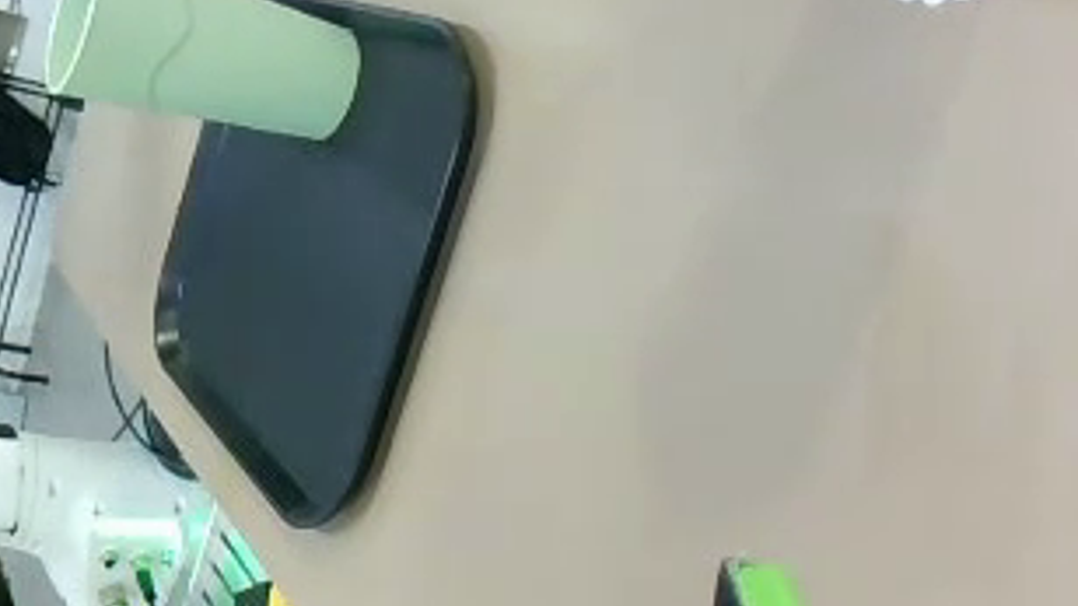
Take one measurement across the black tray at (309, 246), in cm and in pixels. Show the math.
Physical size ≈ 26.4 cm
Edge pixels: (240, 460), (380, 8)
Size in pixels = √((380 − 240)² + (460 − 8)²) = 473 px
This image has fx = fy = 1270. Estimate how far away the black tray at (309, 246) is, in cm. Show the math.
Distance from the camera = focal length × physical size ÷ size in pixels = 1270 × 26.4 ÷ 473 = 70.9 cm
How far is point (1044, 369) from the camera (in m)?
0.301
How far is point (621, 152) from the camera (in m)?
0.482
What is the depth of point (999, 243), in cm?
32.2
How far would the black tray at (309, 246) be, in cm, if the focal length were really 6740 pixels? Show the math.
Distance from the camera = focal length × physical size ÷ size in pixels = 6740 × 26.4 ÷ 473 = 376.2 cm
